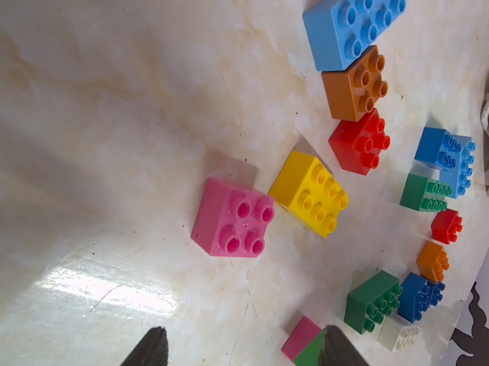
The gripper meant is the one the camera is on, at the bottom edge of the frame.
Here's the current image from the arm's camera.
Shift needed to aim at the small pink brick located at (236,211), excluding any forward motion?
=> Approximately 0.2 centimeters left and 2.2 centimeters up.
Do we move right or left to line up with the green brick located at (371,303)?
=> From what I can see, right.
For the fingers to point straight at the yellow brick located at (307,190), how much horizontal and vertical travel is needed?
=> Shift 3.8 centimeters right and 1.3 centimeters up.
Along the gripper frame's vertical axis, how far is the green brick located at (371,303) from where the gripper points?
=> Move 11.8 centimeters down.
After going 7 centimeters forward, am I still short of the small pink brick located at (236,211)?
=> no
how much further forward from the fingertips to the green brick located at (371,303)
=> 12.2 centimeters more.
